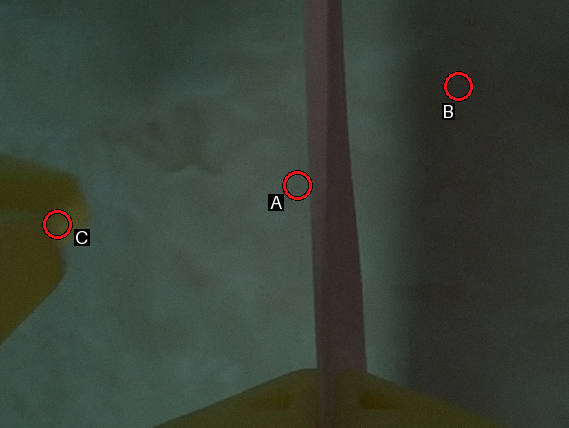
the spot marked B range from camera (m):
0.150
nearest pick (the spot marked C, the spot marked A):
spot marked C
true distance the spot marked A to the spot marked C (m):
0.073
